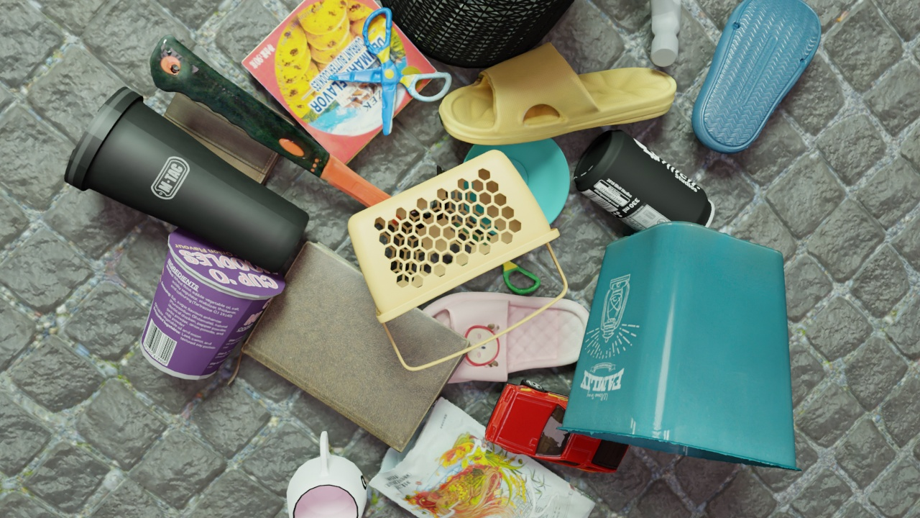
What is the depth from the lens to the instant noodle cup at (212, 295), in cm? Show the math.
Opposite edges: (228, 254), (171, 376)
True size parallel to the image plane ≈ 14.0 cm
Apparent size = √((228 - 171)² + (376 - 254)²) = 135 px
Focal length ≈ 660 px
Distance from the camera = focal length · true size / apparent size = 660 · 14.0 / 135 = 68.4 cm
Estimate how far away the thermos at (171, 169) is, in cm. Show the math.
Opposite edges: (86, 130), (296, 255)
True size parallel to the image plane ≈ 24.1 cm
Apparent size = √((296 - 86)² + (255 - 130)²) = 244 px
Distance from the camera = focal length · true size / apparent size = 660 · 24.1 / 244 = 65.2 cm
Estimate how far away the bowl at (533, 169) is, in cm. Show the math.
Opposite edges: (472, 145), (562, 210)
True size parallel to the image plane ≈ 12.3 cm
Apparent size = √((562 - 472)² + (210 - 145)²) = 111 px
Distance from the camera = focal length · true size / apparent size = 660 · 12.3 / 111 = 73.1 cm
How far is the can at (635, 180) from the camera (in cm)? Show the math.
Opposite edges: (591, 142), (708, 225)
True size parallel to the image plane ≈ 16.2 cm
Apparent size = √((708 - 591)² + (225 - 142)²) = 143 px
Distance from the camera = focal length · true size / apparent size = 660 · 16.2 / 143 = 74.8 cm
